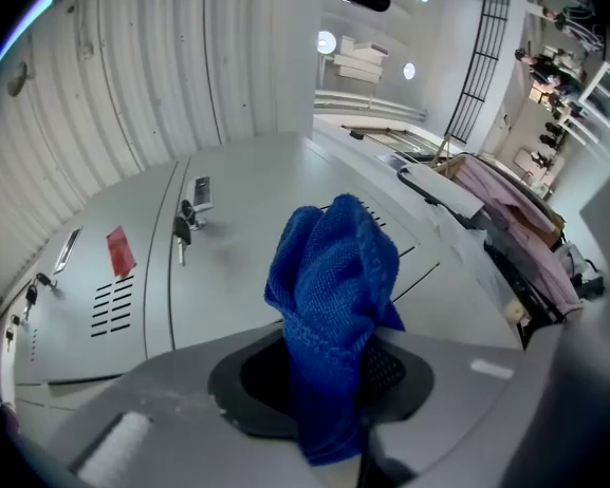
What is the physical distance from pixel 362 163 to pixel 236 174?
1.42 metres

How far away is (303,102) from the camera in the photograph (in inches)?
38.28

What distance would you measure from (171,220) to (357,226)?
23.2cm

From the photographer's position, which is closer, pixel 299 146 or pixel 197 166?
pixel 197 166

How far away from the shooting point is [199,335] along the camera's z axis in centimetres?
10.3

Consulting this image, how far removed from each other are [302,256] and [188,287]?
120 millimetres

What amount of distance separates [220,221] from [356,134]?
7.167 ft

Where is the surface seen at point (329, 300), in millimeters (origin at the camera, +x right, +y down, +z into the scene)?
(11, 25, 69)

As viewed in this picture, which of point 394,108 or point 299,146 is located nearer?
point 299,146

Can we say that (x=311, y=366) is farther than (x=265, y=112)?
No

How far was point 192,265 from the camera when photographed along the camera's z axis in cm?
14.0

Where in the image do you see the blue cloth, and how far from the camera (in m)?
(335, 304), 0.067 m

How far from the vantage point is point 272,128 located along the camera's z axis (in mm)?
1190

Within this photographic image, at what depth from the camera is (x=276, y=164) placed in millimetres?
271

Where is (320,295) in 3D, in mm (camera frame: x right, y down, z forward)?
(7, 23, 70)

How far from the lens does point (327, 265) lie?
71 mm

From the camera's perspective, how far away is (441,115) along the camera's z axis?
2.85 metres

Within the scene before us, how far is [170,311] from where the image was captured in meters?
0.11
